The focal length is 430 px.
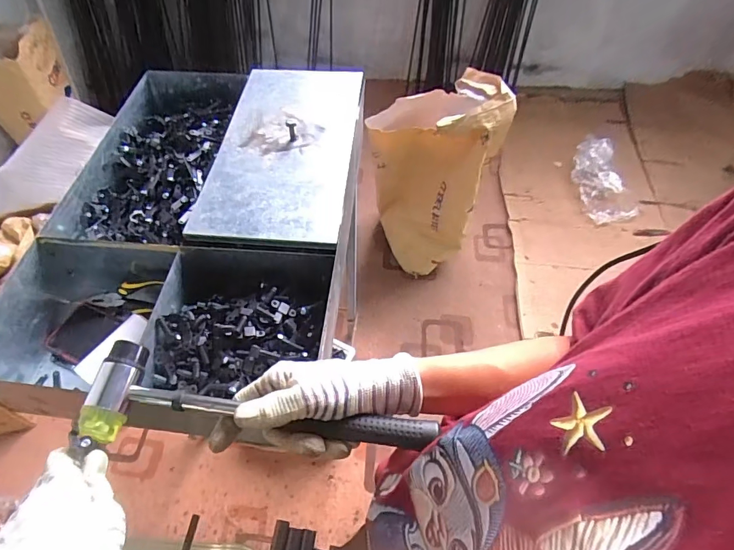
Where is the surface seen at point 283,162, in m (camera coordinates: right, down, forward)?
(-0.127, -0.166, 0.644)

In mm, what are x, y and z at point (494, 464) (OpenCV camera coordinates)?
(65, 98, 227)

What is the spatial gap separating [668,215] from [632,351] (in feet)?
6.813

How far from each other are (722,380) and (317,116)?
2.175ft

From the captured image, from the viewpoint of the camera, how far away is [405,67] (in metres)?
2.413

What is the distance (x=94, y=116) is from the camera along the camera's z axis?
162.9cm

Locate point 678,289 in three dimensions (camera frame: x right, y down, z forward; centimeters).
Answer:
(14.8, 0.8, 22.3)

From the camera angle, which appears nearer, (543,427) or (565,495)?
(565,495)

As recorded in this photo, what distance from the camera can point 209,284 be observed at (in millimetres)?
601

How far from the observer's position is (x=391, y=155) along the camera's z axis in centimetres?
149.4

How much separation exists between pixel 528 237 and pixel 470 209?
0.463 meters

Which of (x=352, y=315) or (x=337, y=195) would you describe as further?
(x=352, y=315)

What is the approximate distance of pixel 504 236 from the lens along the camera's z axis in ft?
6.257

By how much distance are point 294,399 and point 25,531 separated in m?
0.179

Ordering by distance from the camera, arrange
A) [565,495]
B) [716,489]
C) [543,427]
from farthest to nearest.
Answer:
[543,427] → [565,495] → [716,489]

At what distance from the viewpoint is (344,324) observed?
1563 millimetres

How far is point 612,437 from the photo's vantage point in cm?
18.6

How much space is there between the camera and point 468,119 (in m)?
1.247

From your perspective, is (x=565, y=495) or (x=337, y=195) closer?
(x=565, y=495)

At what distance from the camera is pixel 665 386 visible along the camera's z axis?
0.184 metres

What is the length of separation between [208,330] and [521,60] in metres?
2.327

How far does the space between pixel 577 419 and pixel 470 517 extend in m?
0.084

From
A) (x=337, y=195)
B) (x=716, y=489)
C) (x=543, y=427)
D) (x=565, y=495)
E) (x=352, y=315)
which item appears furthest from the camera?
(x=352, y=315)
